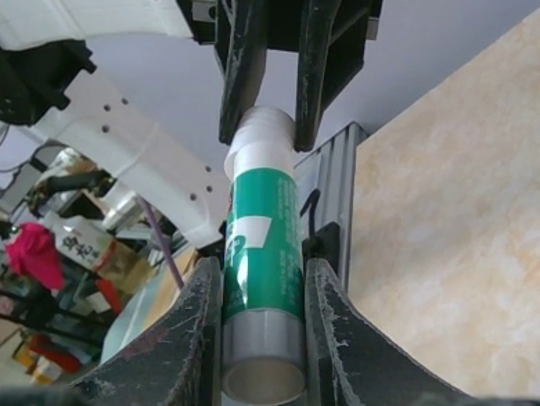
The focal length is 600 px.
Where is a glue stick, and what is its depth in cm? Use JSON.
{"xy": [261, 263], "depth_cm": 13.6}
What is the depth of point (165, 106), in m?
0.910
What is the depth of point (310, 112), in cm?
19.1
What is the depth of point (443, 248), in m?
0.552
